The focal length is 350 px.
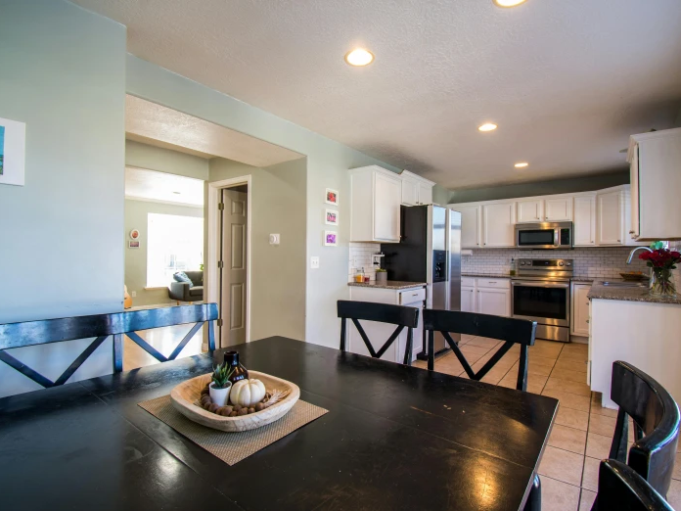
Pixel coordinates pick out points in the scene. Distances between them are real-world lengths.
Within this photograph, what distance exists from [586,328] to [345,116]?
4321 mm

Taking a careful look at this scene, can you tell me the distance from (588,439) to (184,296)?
748 centimetres

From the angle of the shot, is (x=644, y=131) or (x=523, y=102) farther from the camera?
(x=644, y=131)

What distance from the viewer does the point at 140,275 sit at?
800 centimetres

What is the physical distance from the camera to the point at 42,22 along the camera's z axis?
169 centimetres

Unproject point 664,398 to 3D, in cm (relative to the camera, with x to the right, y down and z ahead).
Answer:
(66, 29, 69)

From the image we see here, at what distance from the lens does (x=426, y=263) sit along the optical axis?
4.16 metres

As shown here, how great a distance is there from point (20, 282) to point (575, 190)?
6404 millimetres

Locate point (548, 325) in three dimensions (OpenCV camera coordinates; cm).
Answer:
(306, 103, 501)

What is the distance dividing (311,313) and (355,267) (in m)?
0.91

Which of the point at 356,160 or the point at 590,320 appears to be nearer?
the point at 590,320

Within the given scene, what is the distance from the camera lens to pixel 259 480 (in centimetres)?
77

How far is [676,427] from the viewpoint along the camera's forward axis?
1.84 feet

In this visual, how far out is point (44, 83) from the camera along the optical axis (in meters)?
1.69

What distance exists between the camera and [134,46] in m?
2.07

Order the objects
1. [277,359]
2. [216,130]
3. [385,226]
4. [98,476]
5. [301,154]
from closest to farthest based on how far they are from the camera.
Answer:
[98,476], [277,359], [216,130], [301,154], [385,226]

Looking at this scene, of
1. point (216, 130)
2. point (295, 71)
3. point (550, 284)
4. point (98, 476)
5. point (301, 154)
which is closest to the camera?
point (98, 476)

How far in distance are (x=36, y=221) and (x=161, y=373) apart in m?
0.98

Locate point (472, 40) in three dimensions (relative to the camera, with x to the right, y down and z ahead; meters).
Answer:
(0.73, -1.19, 1.90)

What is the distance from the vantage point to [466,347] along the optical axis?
4.60m

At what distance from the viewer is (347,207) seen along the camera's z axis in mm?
3878

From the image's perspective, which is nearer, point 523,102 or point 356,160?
point 523,102

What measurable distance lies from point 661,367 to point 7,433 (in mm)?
3657
